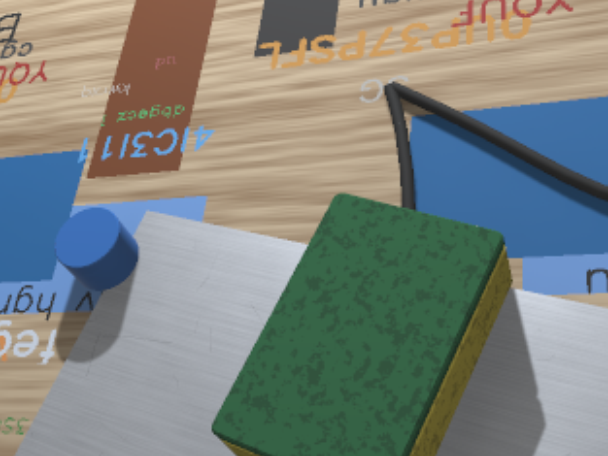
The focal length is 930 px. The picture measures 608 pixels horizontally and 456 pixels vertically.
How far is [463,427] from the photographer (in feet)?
1.16

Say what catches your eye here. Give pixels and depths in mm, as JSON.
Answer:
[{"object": "cylinder", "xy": [96, 249], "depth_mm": 427}, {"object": "sponge", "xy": [368, 356], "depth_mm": 342}]

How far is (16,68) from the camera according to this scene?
55.5cm

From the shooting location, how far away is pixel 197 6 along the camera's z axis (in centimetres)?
53.7

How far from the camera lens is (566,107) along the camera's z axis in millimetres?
423

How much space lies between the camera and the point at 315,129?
46.0 centimetres

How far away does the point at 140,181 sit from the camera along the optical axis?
0.47 m

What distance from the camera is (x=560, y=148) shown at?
0.41m
